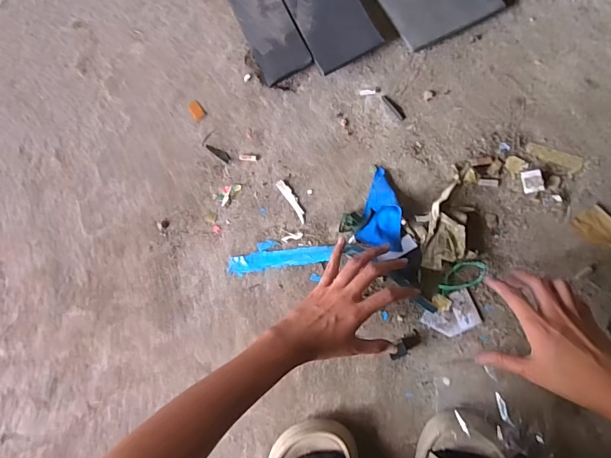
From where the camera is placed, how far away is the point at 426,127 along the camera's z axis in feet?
1.67

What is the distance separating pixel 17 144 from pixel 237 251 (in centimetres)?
35.1

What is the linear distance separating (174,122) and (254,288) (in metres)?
0.25

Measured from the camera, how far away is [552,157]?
48.4cm

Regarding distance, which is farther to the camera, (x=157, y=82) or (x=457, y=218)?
(x=157, y=82)

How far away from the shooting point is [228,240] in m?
0.53

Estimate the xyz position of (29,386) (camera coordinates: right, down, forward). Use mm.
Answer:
(-363, 207, 542)

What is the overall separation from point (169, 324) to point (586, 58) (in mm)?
592

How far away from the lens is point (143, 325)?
0.53m

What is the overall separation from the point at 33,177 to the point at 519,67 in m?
0.65

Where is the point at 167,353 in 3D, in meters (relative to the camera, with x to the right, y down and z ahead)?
(-0.177, 0.159, 0.530)

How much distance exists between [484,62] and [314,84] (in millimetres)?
207

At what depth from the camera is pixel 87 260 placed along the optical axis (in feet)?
1.81

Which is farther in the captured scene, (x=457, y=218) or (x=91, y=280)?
(x=91, y=280)

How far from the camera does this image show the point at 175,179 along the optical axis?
0.55 m

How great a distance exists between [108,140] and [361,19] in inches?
14.48

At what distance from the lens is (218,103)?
0.55 metres

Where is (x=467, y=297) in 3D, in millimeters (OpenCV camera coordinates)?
(187, 80, 486)

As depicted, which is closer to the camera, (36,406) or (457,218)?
(457,218)

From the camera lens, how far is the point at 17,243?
0.56m

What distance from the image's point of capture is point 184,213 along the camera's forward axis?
1.787ft
